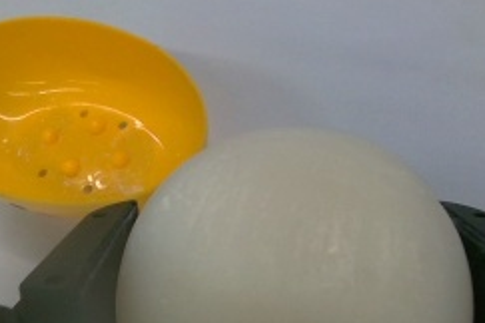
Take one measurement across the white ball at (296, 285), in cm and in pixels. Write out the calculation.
Real size ≈ 6.2 cm
Edges: (118, 285), (470, 285)
Apparent size = 470 - 118 = 352 px
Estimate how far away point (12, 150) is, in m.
0.186
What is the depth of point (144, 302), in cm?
7.1
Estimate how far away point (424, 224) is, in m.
0.074
